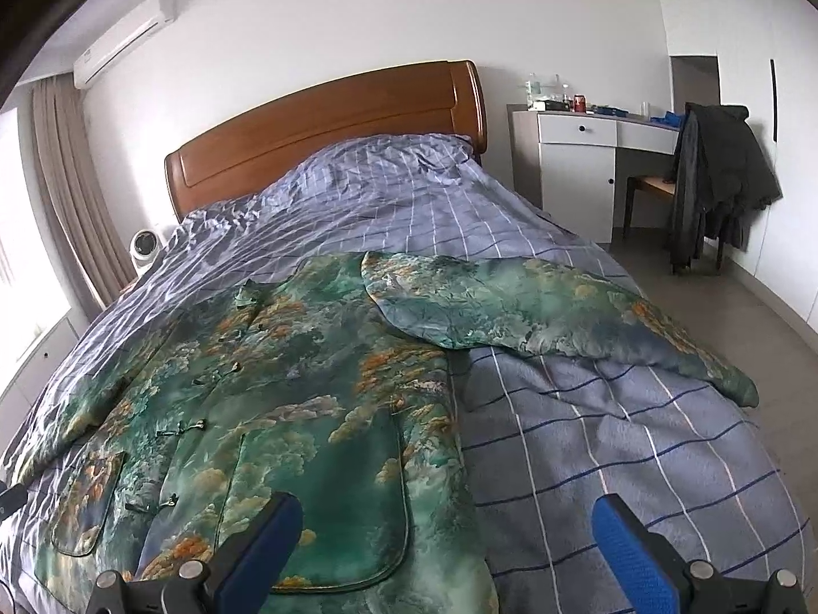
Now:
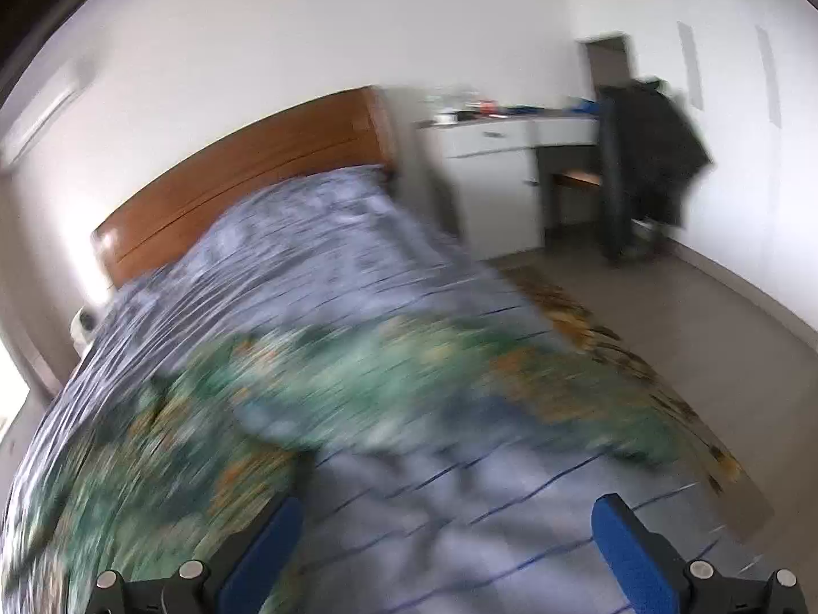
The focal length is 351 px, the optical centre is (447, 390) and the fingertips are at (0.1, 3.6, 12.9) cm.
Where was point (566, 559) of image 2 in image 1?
[701, 447]
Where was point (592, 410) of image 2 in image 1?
[703, 353]
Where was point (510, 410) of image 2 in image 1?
[652, 337]
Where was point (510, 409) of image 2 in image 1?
[652, 337]
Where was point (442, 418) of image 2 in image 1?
[593, 337]
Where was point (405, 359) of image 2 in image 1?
[554, 289]
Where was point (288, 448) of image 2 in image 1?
[441, 344]
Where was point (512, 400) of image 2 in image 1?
[654, 331]
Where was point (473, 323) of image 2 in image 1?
[600, 277]
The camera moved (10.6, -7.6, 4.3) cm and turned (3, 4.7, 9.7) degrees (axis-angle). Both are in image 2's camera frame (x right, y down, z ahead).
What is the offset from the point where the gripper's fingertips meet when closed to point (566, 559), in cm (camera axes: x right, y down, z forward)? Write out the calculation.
In image 1: (701, 447)
Lens distortion: too large to triangulate
Estimated depth ≈ 17.9 cm
Right of the camera ≈ 6.9 cm
Down from the camera ≈ 9.9 cm
Offset = (right, down, depth) - fingertips = (6.9, 9.9, 17.9) - (0.1, 3.6, 12.9) = (6.8, 6.3, 5.0) cm
Between the fingers? no
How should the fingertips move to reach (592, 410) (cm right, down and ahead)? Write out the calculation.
In image 1: (703, 353)
Lens distortion: too large to triangulate
Estimated depth ≈ 24.4 cm
Right of the camera ≈ 10.8 cm
Down from the camera ≈ 1.5 cm
Offset = (right, down, depth) - fingertips = (10.8, 1.5, 24.4) - (0.1, 3.6, 12.9) = (10.7, -2.1, 11.5) cm
Between the fingers? no
